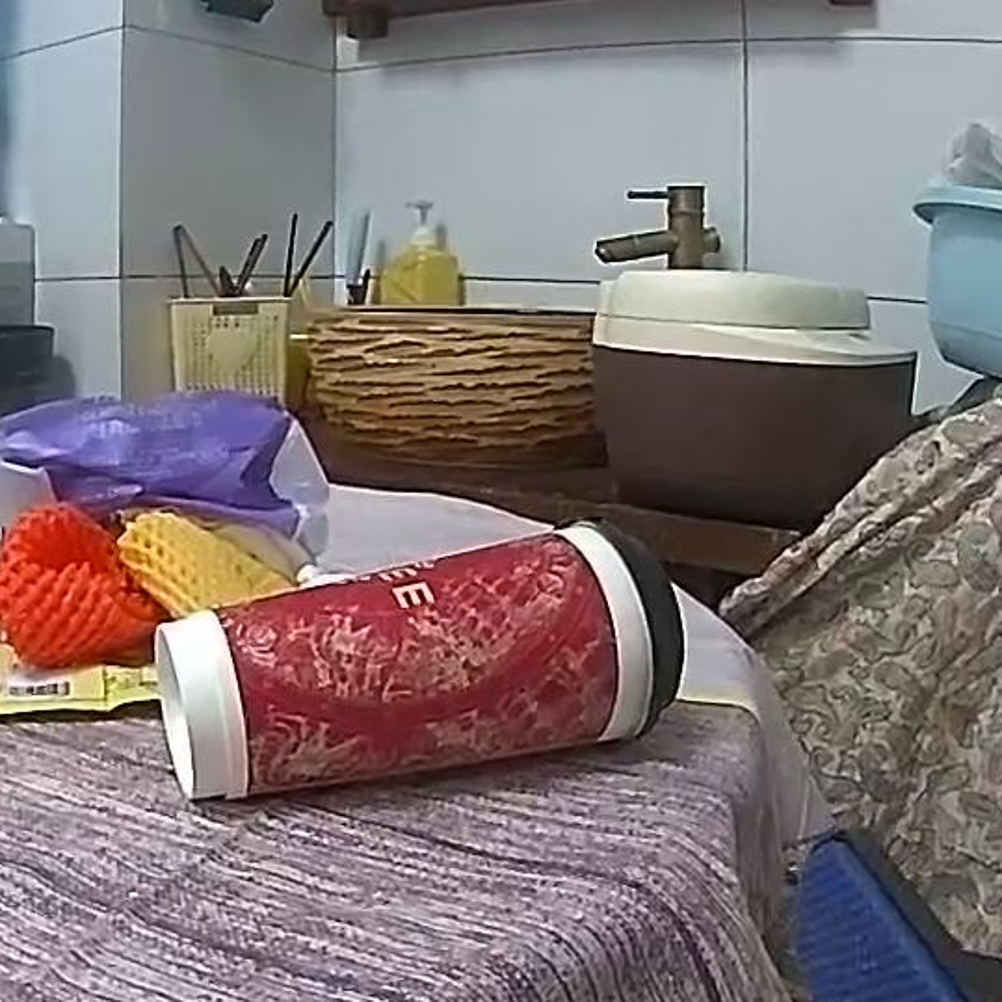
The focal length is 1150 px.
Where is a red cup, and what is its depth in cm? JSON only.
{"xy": [530, 642], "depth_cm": 38.8}
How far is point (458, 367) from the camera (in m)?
1.021
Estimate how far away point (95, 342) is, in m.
1.338
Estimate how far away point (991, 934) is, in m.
0.713
